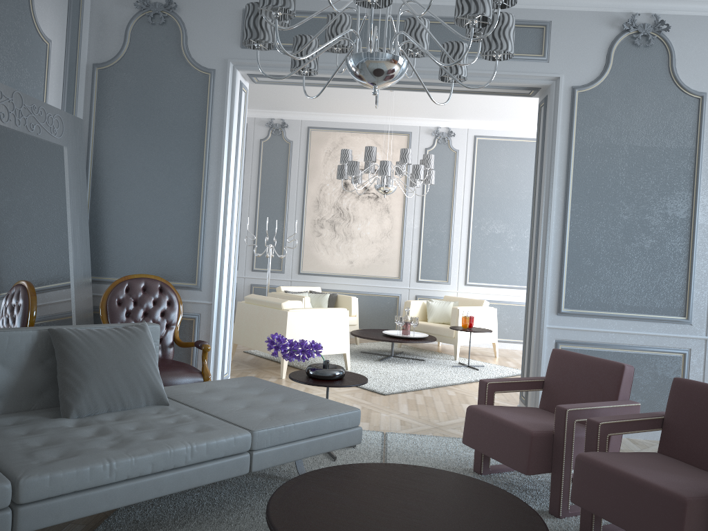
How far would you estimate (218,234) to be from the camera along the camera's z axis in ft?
13.1

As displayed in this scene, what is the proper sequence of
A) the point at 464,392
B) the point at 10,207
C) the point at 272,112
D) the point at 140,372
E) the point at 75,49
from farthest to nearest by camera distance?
1. the point at 272,112
2. the point at 464,392
3. the point at 75,49
4. the point at 10,207
5. the point at 140,372

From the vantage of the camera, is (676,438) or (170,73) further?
(170,73)

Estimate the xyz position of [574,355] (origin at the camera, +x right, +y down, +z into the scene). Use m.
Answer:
(1.08, 0.49, 3.00)

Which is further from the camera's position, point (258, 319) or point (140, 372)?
point (258, 319)

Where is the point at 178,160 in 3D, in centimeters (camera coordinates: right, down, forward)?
(-115, -62, 401)

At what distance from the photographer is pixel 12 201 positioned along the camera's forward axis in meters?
3.18

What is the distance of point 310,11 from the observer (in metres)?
3.97

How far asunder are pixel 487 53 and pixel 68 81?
2781 mm

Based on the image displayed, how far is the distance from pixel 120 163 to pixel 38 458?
258 centimetres

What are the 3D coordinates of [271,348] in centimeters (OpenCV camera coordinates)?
(-42, 47, 310)

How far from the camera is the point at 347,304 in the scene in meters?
6.96

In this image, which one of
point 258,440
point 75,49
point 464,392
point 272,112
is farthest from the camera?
point 272,112

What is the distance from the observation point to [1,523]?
164 centimetres

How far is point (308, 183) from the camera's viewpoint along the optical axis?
300 inches

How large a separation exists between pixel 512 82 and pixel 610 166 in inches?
31.9

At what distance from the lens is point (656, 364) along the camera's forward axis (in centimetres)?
382

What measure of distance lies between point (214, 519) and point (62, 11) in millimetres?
3106

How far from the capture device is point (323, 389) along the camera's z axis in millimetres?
4645

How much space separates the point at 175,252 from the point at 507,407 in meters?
2.31

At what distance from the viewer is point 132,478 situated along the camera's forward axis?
6.33ft

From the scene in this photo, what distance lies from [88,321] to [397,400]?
2.17 metres

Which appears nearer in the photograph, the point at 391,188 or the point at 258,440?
the point at 258,440
